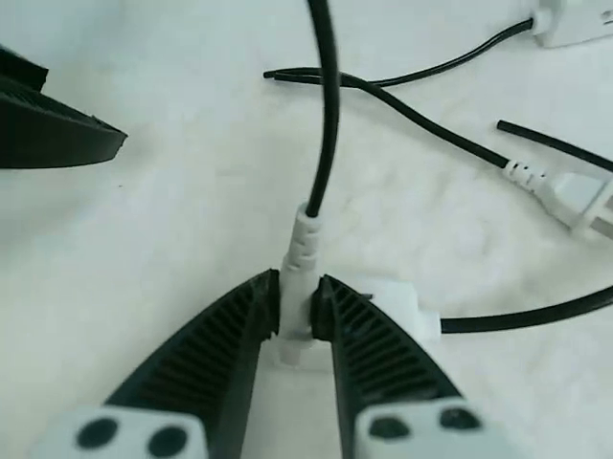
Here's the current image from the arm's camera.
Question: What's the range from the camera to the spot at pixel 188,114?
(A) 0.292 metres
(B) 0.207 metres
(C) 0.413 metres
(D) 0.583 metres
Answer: (B)

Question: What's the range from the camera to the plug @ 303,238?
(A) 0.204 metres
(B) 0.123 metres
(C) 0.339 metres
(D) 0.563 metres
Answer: (B)

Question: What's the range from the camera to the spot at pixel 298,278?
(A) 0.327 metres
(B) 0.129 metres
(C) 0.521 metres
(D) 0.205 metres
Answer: (B)

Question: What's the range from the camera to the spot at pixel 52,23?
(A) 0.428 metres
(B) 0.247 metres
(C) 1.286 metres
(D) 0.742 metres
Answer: (B)

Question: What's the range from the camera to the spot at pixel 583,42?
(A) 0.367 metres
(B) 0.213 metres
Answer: (B)

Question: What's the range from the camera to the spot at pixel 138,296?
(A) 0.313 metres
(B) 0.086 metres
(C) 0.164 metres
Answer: (C)

